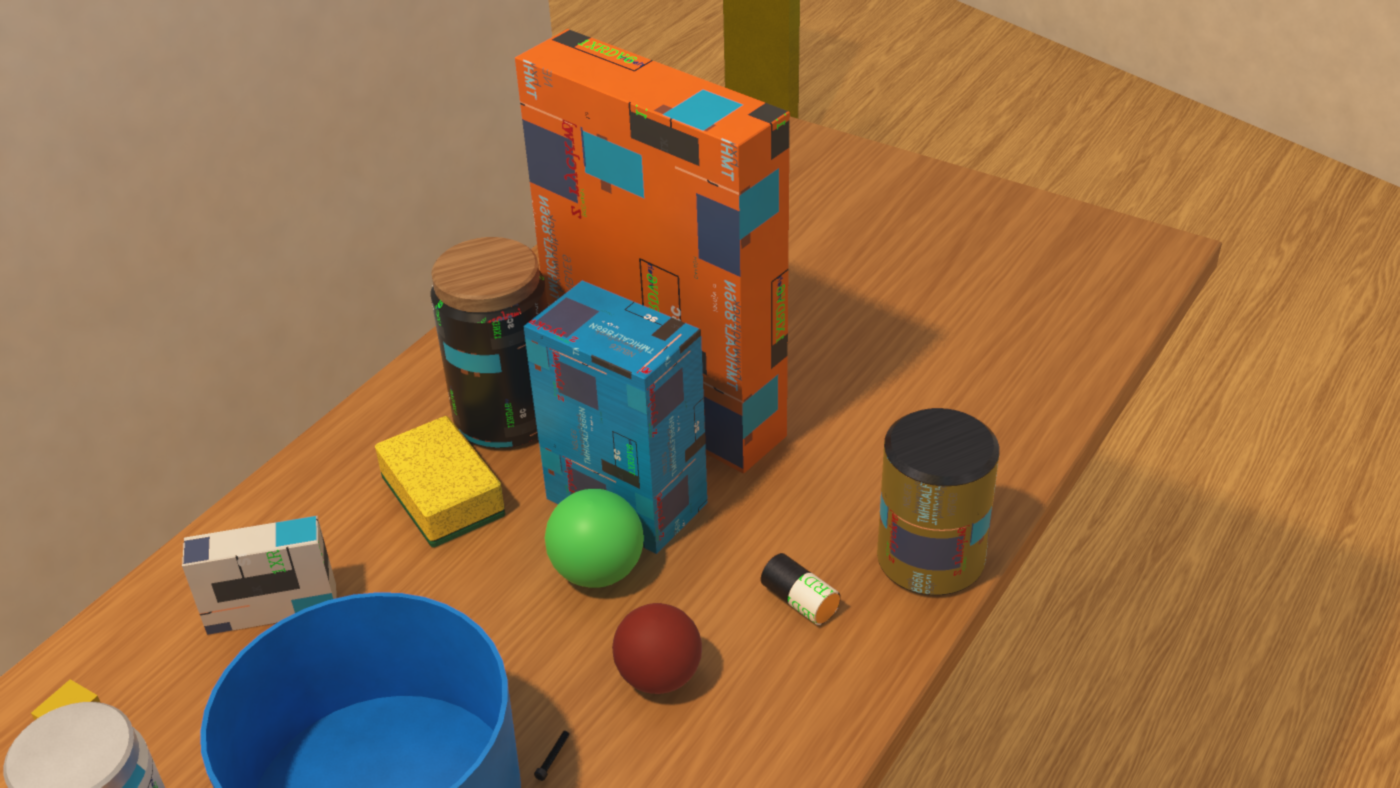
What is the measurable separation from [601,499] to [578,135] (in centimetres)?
24.9

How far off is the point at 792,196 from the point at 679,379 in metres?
0.456

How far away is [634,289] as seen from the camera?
108.9cm

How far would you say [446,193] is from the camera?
1.588 meters

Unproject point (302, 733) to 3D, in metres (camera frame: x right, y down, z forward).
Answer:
(-0.248, 0.212, 0.947)

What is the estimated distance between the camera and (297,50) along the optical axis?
4.399ft

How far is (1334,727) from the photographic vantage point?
2067 millimetres

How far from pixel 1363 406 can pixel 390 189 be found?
1.795 metres

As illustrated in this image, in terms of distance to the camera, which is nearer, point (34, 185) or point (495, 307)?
point (495, 307)

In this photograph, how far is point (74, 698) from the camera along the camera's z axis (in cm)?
94.6

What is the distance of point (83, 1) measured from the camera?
113.9cm

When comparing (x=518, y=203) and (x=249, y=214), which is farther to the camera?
(x=518, y=203)

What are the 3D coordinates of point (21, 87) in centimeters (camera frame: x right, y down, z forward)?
(-50.0, -22.6, 111.8)

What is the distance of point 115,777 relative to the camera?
2.585ft

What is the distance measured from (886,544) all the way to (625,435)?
7.47 inches

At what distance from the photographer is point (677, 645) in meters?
0.935

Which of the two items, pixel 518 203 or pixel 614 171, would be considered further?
pixel 518 203

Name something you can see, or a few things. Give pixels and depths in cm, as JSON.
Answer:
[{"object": "jar", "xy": [488, 337], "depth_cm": 107.5}, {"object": "battery", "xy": [800, 588], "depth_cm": 100.0}]
